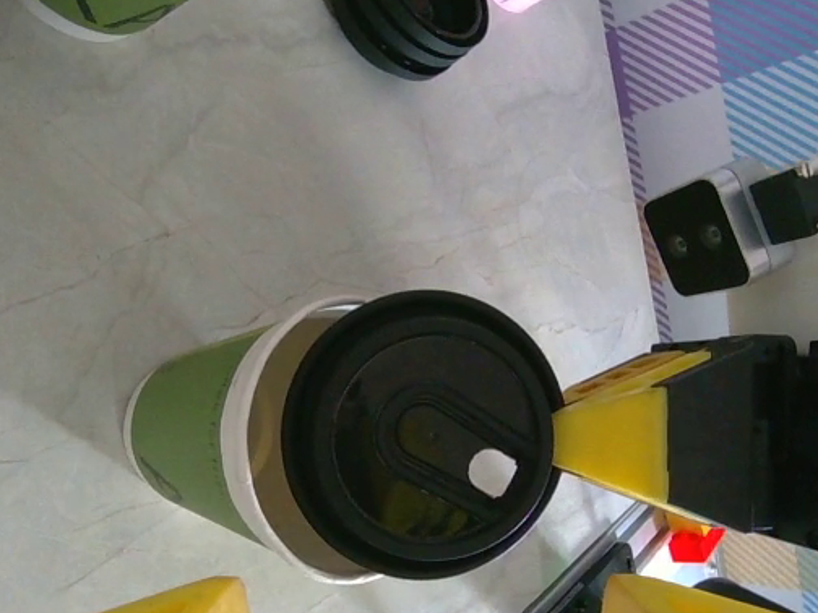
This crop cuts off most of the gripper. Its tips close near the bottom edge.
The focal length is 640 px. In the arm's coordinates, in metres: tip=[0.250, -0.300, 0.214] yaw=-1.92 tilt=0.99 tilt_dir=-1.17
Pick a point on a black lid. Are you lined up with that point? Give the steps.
Black lid: at (422, 380)
Spot straight below the gripper: (9, 530)
Offset right in the image ≈ 0.065 m
Offset up in the image ≈ 0.046 m
Image right, in the arm's axes = (cos(yaw), sin(yaw)) = (cos(-1.92), sin(-1.92)) = (-0.342, -0.940)
Image up, in the arm's axes = (-sin(yaw), cos(yaw)) = (0.940, -0.342)
Move = offset right × image right + offset up × image up = 0.065 × (-0.342, -0.940) + 0.046 × (0.940, -0.342) = (0.021, -0.077) m
Target = tip + move = (0.250, -0.300) + (0.021, -0.077) = (0.271, -0.377) m
Length of the move = √(0.021² + (-0.077)²) = 0.080 m
Lined up (within 0.02 m)? 0.080 ≥ 0.02, so no
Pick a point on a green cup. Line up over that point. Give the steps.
Green cup: at (94, 10)
Spot straight below the gripper: (9, 530)
Offset right in the image ≈ 0.003 m
Offset up in the image ≈ 0.185 m
Image right, in the arm's axes = (cos(yaw), sin(yaw)) = (cos(-1.92), sin(-1.92)) = (-0.342, -0.940)
Image up, in the arm's axes = (-sin(yaw), cos(yaw)) = (0.940, -0.342)
Move = offset right × image right + offset up × image up = 0.003 × (-0.342, -0.940) + 0.185 × (0.940, -0.342) = (0.173, -0.066) m
Target = tip + move = (0.250, -0.300) + (0.173, -0.066) = (0.423, -0.366) m
Length of the move = √(0.173² + (-0.066)²) = 0.185 m
Lined up before moving (within 0.02 m)? 0.185 ≥ 0.02, so no
